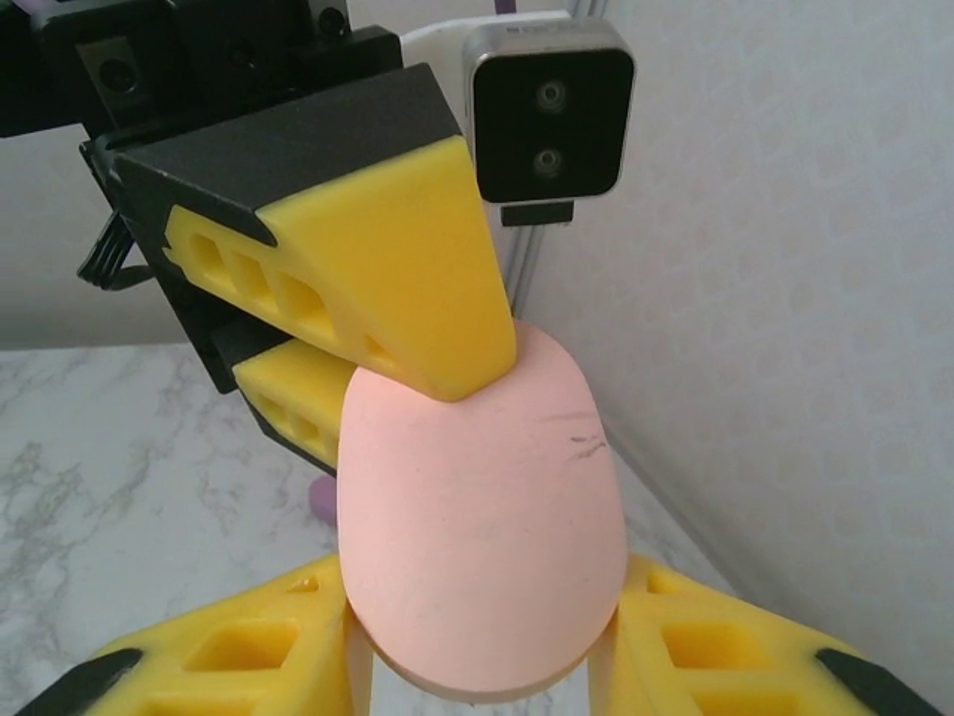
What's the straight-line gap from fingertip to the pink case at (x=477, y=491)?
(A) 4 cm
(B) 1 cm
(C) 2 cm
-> (C) 2 cm
